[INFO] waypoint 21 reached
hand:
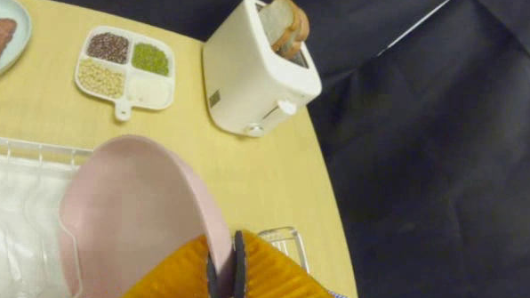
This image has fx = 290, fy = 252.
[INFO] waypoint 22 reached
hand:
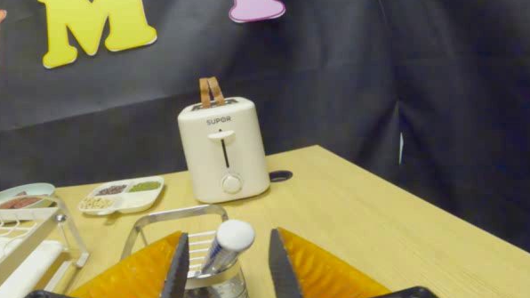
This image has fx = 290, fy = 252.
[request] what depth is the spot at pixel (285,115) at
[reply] 0.725 m
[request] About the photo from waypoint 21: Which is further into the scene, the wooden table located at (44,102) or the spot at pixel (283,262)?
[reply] the wooden table located at (44,102)
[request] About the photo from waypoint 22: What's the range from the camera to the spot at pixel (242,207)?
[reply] 0.409 m
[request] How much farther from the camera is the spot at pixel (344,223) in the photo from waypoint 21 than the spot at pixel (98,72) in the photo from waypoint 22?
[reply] 0.295 m
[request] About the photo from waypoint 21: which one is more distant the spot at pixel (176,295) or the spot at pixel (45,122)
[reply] the spot at pixel (45,122)
